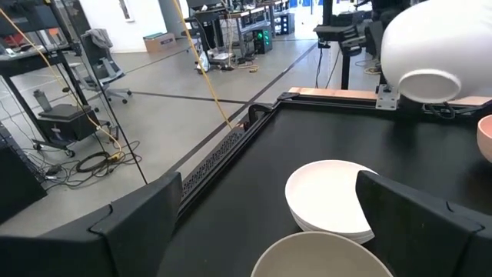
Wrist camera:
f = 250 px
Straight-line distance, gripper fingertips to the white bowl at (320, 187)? 0.338 metres
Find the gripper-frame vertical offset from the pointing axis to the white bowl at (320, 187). down by 0.163 metres
